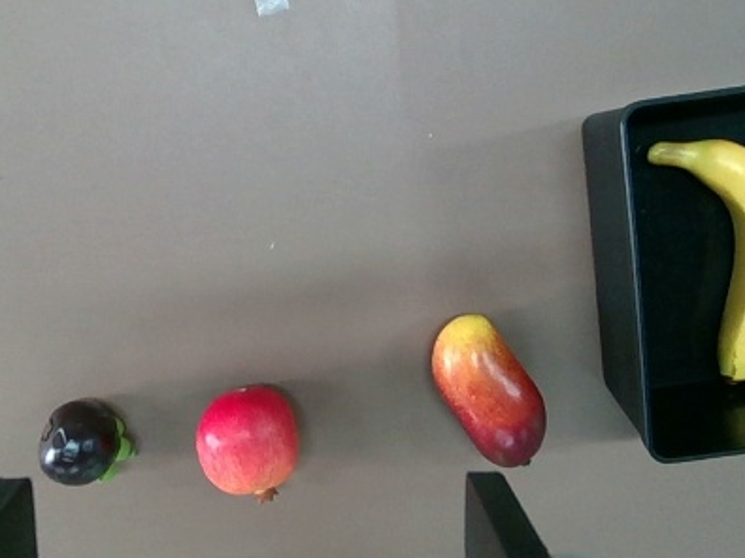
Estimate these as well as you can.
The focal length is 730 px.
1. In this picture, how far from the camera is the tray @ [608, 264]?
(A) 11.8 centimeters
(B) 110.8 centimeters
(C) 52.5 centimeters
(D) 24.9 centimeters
C
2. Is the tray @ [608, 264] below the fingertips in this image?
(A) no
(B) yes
A
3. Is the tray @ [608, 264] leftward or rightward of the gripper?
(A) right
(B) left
A
